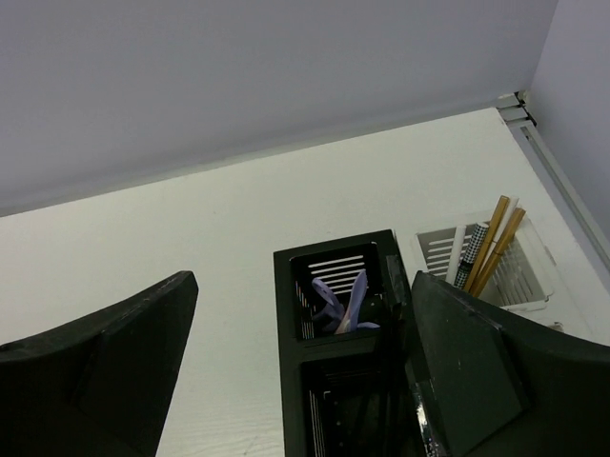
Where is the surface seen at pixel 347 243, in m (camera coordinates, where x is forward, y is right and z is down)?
(0.325, 0.039, 0.014)

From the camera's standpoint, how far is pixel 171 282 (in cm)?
12.8

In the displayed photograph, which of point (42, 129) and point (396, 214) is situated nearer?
point (396, 214)

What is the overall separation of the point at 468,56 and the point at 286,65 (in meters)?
0.25

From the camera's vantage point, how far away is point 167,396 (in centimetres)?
12.1

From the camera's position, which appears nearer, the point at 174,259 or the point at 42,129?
the point at 174,259

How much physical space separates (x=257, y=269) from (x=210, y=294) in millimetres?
68

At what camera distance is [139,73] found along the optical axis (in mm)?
503

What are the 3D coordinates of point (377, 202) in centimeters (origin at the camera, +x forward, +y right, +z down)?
(50.0, 10.1, -3.3)

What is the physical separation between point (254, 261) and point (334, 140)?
23.7cm

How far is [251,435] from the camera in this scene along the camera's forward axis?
374 mm

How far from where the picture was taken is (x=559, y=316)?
0.25 meters

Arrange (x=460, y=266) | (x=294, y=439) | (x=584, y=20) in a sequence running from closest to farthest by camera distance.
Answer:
(x=294, y=439) < (x=460, y=266) < (x=584, y=20)

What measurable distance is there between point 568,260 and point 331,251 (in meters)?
0.27

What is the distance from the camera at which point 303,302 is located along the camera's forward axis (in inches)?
13.12

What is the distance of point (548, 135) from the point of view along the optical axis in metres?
0.53

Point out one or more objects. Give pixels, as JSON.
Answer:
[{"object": "black mesh holder", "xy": [289, 381]}]

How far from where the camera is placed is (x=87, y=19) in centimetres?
43.9
